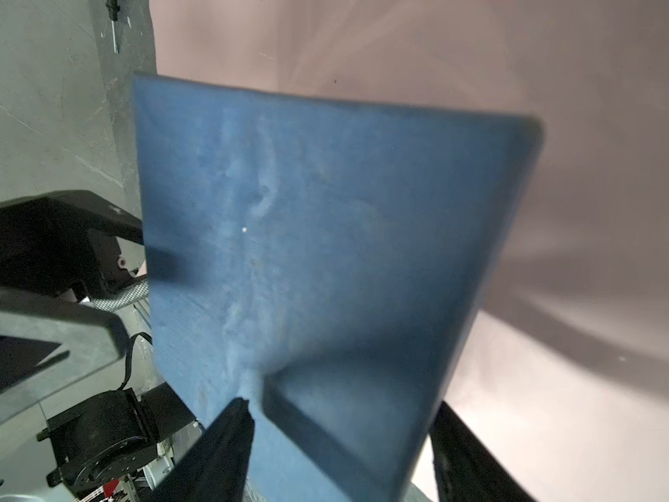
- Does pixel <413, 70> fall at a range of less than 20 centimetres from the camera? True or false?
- True
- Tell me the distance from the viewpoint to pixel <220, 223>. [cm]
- 8.9 centimetres
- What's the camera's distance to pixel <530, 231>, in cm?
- 10.2 centimetres
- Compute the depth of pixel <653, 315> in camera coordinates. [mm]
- 85 millimetres
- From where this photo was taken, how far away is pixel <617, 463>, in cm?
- 10.0 centimetres
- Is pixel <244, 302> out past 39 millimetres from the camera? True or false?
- True
